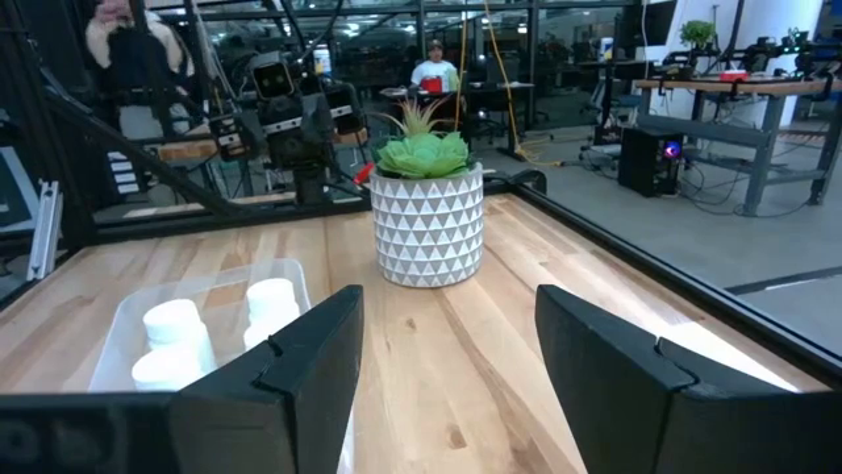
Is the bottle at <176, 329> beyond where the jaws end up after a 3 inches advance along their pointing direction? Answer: yep
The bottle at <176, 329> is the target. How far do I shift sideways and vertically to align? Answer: Needs 6.7 inches left and 4.0 inches down to point at the bottle at <176, 329>.
